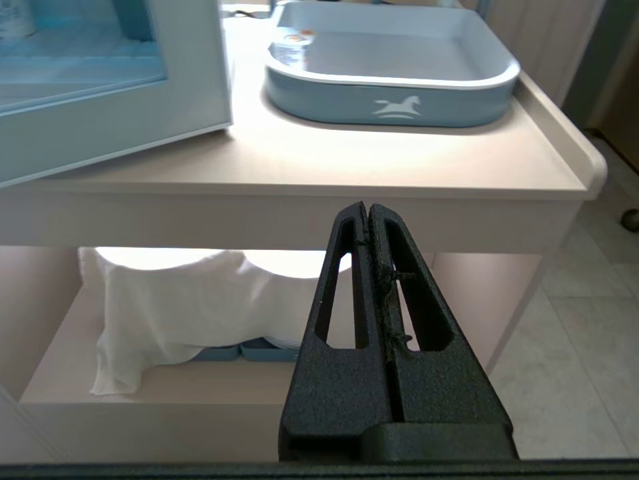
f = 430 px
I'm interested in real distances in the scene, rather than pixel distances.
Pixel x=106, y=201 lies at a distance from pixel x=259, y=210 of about 15.8 centimetres.
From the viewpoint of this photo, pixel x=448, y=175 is 45.4 centimetres away.
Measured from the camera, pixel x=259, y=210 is 46.2 centimetres away.
